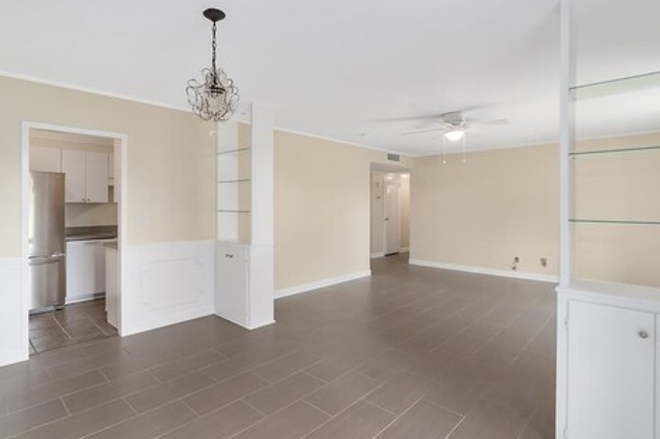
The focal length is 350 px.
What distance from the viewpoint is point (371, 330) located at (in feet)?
13.2

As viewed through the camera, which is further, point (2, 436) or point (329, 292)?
point (329, 292)

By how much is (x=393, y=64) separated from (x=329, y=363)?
263cm

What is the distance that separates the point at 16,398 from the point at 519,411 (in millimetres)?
3553

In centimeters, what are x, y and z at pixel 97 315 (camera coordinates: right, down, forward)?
(-299, 120, 432)

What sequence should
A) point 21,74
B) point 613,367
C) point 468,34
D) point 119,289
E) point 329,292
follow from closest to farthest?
point 613,367 < point 468,34 < point 21,74 < point 119,289 < point 329,292

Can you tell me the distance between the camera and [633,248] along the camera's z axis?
4094mm

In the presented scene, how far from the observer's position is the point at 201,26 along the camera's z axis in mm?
2129

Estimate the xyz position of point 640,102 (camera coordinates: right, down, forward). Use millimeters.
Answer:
(3078, -1185, 3647)

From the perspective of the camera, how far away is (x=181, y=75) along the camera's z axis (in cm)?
297

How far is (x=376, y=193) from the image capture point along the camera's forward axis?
9195mm

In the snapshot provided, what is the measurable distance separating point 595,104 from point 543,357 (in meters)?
2.26

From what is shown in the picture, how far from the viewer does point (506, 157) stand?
6.98 meters

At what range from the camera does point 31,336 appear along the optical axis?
354cm

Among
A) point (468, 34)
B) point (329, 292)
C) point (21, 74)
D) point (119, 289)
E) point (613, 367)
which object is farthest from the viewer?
point (329, 292)

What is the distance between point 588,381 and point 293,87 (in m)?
3.08

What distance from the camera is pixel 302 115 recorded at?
14.6 ft

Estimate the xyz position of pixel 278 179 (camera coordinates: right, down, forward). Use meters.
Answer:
(-0.82, -0.64, 5.26)

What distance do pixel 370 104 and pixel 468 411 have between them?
3042 millimetres

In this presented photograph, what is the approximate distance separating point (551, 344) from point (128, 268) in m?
4.43

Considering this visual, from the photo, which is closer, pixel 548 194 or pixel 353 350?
pixel 353 350

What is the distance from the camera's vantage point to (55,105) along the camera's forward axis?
3.09 metres

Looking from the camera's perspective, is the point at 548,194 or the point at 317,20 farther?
the point at 548,194
